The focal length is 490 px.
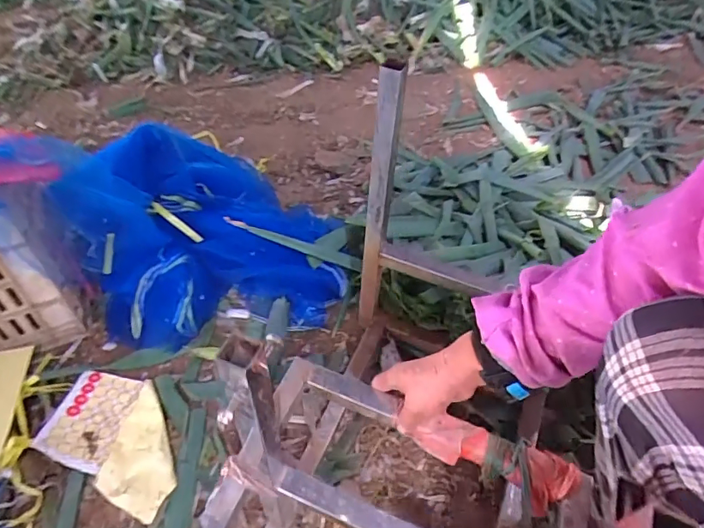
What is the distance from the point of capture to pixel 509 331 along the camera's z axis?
42.8cm

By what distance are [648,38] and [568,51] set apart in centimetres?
35.2

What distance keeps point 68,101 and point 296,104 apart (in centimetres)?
87.0

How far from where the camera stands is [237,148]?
142.1 cm

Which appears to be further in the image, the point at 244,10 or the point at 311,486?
the point at 244,10

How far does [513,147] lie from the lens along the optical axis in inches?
52.17

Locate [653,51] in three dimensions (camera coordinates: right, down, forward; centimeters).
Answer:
(108.9, -76.9, 179.0)

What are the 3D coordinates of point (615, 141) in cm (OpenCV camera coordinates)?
(68.7, -32.1, 129.3)

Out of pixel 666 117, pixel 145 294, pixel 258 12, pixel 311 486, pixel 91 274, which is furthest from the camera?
pixel 258 12

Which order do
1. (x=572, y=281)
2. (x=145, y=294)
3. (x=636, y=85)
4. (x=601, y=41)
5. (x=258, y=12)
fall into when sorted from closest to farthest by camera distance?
(x=572, y=281)
(x=145, y=294)
(x=636, y=85)
(x=601, y=41)
(x=258, y=12)

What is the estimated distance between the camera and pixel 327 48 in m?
1.93

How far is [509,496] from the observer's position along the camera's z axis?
63.1 centimetres

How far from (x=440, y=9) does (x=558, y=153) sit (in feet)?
3.00

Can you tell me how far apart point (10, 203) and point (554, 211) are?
96.5cm

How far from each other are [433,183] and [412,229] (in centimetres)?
22.8

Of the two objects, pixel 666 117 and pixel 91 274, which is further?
pixel 666 117

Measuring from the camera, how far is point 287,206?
48.56 inches

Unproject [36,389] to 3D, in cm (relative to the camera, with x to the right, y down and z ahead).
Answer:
(-51.3, 20.4, 79.5)

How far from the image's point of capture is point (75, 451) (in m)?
0.74

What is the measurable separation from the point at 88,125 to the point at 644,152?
5.553 ft

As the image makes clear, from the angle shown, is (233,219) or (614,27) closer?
(233,219)

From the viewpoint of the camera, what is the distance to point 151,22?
6.361 ft

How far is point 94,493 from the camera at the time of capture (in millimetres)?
714
